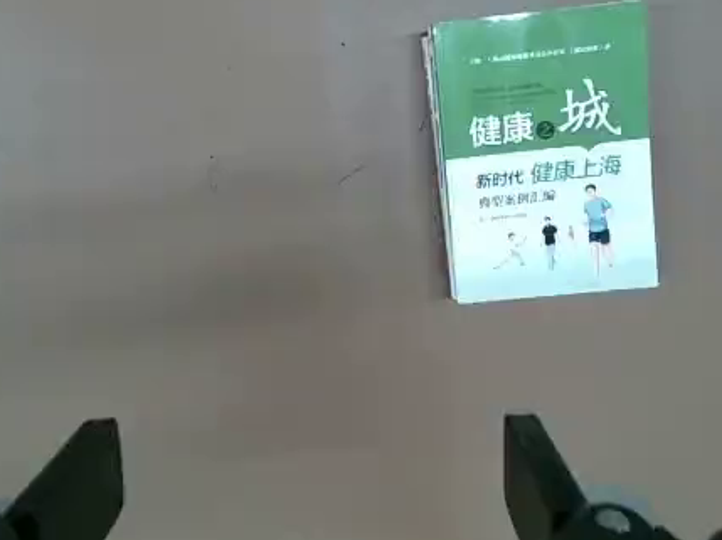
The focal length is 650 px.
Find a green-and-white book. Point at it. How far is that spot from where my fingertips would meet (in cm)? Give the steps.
Where the fingertips would meet: at (318, 419), depth ~ 15.6 cm
Green-and-white book: at (541, 120), depth ~ 53.9 cm
Forward = object depth - fingertip depth = 53.9 - 15.6 = 38.3 cm
Right of the fingertips ~ 16.3 cm
Down from the fingertips ~ -11.3 cm
Straight-line distance = sqrt(forward**2 + right**2 + down**2) = sqrt(38.3**2 + 16.3**2 + (-11.3)**2) = 43.1 cm
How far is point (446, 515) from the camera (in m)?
0.634
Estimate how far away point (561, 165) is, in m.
0.544
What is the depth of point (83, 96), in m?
0.586
